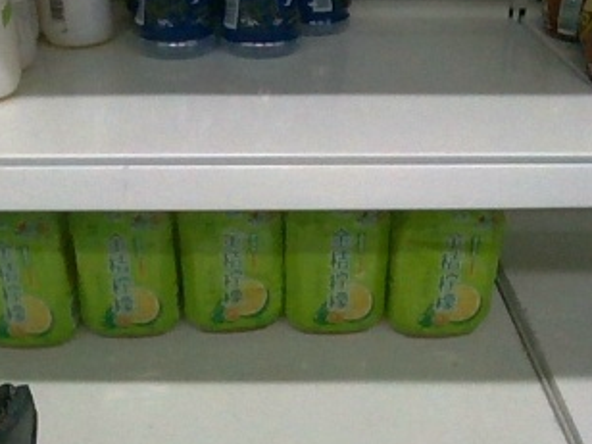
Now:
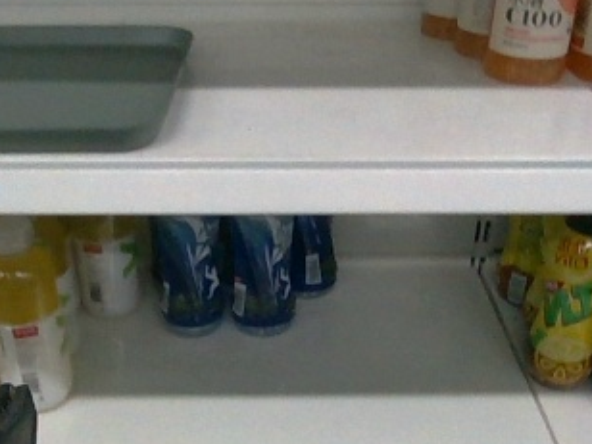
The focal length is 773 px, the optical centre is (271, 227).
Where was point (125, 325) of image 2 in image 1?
[94, 55]
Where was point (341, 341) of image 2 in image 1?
[357, 60]
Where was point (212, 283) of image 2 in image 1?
out of view
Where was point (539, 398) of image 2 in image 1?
out of view
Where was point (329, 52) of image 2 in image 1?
out of view
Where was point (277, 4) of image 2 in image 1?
out of view
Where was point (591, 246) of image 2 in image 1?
out of view
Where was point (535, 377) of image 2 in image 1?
out of view
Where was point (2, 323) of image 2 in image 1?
out of view
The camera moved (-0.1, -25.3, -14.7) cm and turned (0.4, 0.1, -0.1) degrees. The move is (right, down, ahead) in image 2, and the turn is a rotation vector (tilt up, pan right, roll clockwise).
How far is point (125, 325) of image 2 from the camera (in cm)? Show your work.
In image 1: (94, 55)
Lens distortion: small
With the camera's turn undone = (94, 55) rotated by (-0.4, -0.1, 0.1) degrees = (93, 60)
Disparity in y = 60 − 325 = -265 px
Pixels from centre = 60 − 227 = -167 px
Depth = (focal length × move down − pixels from centre × move ahead) / disparity = (773 × (-25.3) − (-167) × (-14.7)) / (-265) = (-19556.9 − 2454.9) / (-265) = -22011.8 / (-265) = 83.1 cm
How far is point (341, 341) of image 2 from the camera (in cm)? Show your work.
In image 1: (357, 60)
Lens distortion: small
With the camera's turn undone = (357, 60) rotated by (-0.4, -0.1, 0.1) degrees = (356, 66)
Disparity in y = 66 − 341 = -275 px
Pixels from centre = 66 − 227 = -161 px
Depth = (focal length × move down − pixels from centre × move ahead) / disparity = (773 × (-25.3) − (-161) × (-14.7)) / (-275) = (-19556.9 − 2366.7) / (-275) = -21923.6 / (-275) = 79.7 cm
